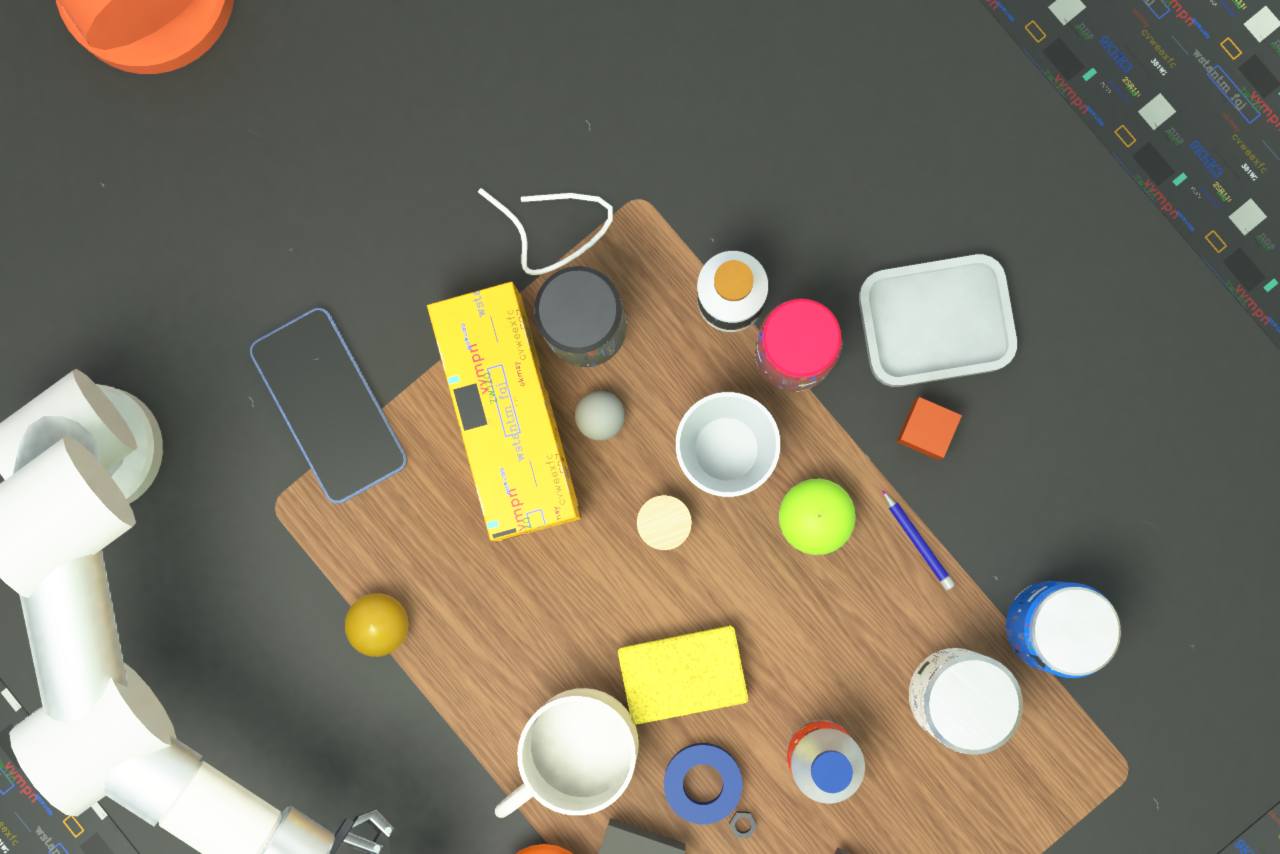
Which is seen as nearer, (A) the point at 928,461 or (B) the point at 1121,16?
(A) the point at 928,461

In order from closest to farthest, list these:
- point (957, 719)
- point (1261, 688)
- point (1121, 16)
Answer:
1. point (957, 719)
2. point (1261, 688)
3. point (1121, 16)

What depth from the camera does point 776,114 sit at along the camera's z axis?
1640 millimetres

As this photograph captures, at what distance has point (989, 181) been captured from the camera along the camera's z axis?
1632mm

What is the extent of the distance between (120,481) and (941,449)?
0.649 meters

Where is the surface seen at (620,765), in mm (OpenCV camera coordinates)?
(-16, 270, 1607)

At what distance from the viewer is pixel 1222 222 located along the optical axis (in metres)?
2.279

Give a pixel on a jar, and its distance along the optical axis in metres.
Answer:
(798, 344), 1.510 metres

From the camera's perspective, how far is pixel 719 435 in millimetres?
1621

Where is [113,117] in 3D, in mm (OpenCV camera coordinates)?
(-432, -254, 1654)

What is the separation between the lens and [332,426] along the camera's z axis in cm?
162.5

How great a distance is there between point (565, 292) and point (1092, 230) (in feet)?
1.445

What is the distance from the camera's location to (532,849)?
1564mm

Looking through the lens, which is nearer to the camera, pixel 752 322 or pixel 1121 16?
pixel 752 322

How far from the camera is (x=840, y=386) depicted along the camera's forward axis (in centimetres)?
162.5

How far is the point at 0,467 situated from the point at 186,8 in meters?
0.404

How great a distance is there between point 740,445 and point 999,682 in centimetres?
28.3

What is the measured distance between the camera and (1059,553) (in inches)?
63.49
